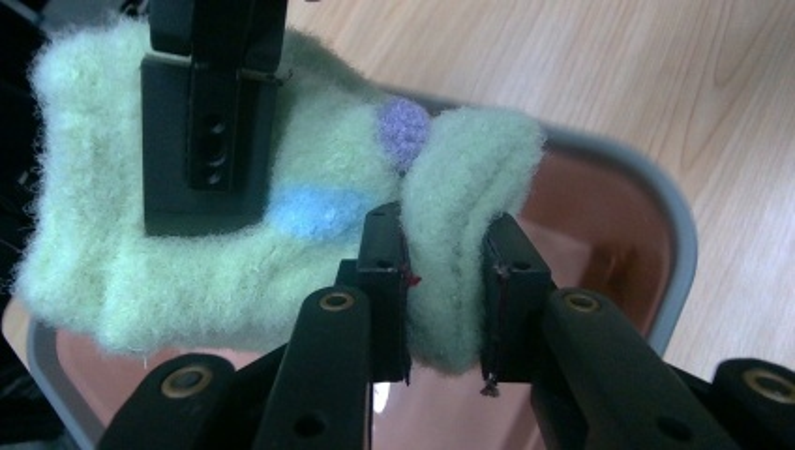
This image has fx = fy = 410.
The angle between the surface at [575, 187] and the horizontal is 87°.
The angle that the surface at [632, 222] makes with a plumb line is 3°.
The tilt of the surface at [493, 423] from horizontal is 1°.
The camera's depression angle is 59°.
